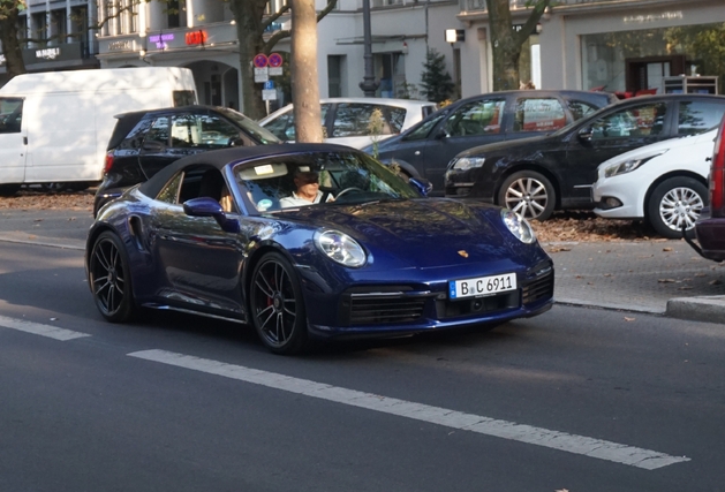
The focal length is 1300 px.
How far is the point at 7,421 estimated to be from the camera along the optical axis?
6.83 meters

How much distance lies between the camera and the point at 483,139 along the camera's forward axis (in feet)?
57.7

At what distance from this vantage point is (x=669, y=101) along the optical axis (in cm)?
1535

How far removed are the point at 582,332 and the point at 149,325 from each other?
11.0 ft

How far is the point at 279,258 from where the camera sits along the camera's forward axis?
26.6 feet

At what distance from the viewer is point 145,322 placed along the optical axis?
10.2m

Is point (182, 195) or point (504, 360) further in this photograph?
point (182, 195)

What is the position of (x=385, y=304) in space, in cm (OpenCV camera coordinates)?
(14, 35, 778)

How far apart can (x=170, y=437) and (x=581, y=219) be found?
1094 centimetres

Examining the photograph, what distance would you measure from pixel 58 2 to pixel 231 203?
5457 centimetres

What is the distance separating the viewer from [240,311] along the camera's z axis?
8618 mm

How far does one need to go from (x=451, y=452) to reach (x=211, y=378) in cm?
236

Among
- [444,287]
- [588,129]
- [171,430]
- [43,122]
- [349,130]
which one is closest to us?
[171,430]

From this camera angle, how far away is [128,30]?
56111 millimetres

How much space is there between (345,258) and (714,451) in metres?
2.88

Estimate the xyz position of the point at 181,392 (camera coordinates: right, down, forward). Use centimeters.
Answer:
(-102, 83, 738)

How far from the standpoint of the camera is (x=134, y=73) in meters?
26.6

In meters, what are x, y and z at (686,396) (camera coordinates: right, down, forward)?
(1.66, 0.77, 6.69)

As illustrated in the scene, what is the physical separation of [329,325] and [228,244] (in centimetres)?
118

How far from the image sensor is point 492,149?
1617 centimetres

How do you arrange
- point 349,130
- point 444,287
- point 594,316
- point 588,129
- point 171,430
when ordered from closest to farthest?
1. point 171,430
2. point 444,287
3. point 594,316
4. point 588,129
5. point 349,130

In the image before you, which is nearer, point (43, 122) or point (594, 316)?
point (594, 316)

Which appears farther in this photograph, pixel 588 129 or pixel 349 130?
pixel 349 130
